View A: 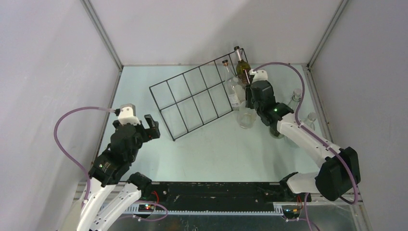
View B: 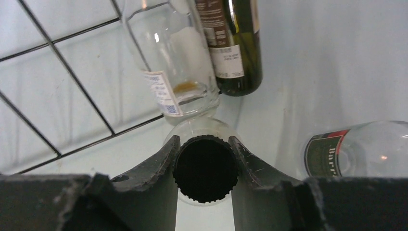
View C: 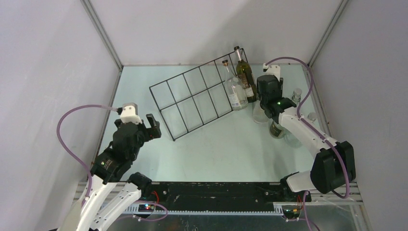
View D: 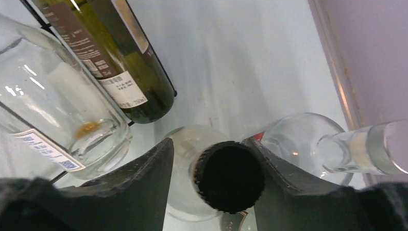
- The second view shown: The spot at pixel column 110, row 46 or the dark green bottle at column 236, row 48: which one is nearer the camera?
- Closer: the dark green bottle at column 236, row 48
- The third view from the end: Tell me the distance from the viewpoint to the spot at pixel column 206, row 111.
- It's about 28.5 centimetres away.
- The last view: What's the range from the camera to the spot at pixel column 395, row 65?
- Maybe 37.2 centimetres.
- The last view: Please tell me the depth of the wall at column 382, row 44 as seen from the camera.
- 38.8 centimetres or so.
